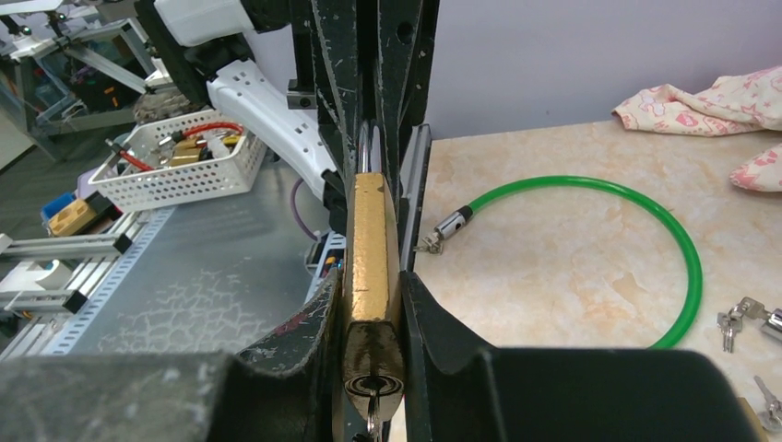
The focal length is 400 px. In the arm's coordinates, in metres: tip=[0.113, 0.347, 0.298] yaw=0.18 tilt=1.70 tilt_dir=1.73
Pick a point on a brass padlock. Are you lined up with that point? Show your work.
Brass padlock: at (369, 230)
Going straight down, the gripper lands at: (380, 278)
Offset right in the picture ≈ 0.007 m, ignoring height (the point only appears left of the landing spot because of the viewpoint)
Offset up in the picture ≈ -0.019 m, ignoring height (the point only appears above the landing spot because of the viewpoint)
Picture right, in the arm's axes = (cos(yaw), sin(yaw)) = (cos(0.18), sin(0.18)) = (0.984, 0.179)
Picture up, in the arm's axes = (-sin(yaw), cos(yaw)) = (-0.179, 0.984)
Move = offset right * picture right + offset up * picture up = 0.007 * (0.984, 0.179) + (-0.019) * (-0.179, 0.984) = (0.010, -0.017) m
Goal = tip + move = (0.113, 0.347) + (0.010, -0.017) = (0.123, 0.330) m
Distance to move = sqrt(0.010^2 + (-0.017)^2) = 0.01972 m
Lined up (within 0.02 m)? 0.01972 < 0.02, so yes
